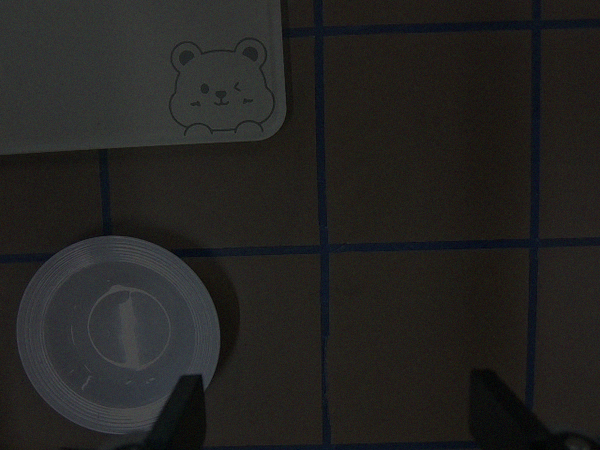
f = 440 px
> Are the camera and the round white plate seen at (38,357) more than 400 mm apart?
Yep.
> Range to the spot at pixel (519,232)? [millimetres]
493 mm.
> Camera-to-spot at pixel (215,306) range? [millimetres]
506 mm.
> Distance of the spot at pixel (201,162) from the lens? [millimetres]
490 mm.
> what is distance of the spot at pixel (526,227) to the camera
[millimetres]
492 mm.
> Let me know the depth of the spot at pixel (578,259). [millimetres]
495 mm.
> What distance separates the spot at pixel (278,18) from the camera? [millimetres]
469 mm.
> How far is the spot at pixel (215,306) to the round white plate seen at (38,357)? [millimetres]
200 mm.
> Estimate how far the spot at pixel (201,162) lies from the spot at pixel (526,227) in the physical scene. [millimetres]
374 mm.
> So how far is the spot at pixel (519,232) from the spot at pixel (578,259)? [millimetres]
75 mm.
